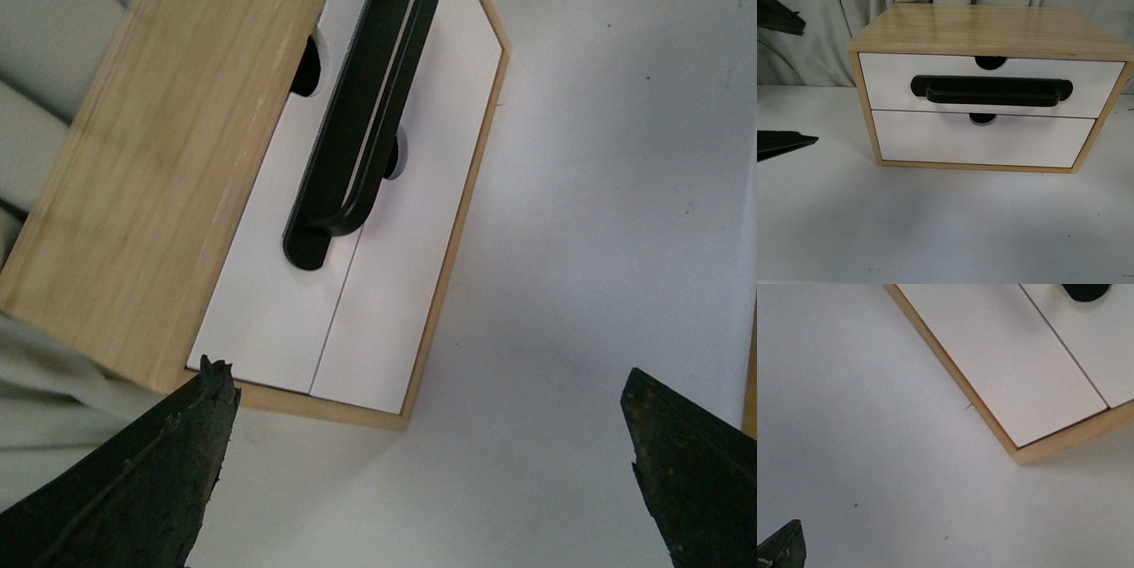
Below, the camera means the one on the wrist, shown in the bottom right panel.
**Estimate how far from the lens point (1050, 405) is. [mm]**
about 300 millimetres

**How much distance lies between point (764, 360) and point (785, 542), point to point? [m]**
about 0.253 metres

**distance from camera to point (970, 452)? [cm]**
about 35.9 centimetres

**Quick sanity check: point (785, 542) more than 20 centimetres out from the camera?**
no

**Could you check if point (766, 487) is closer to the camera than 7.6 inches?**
no

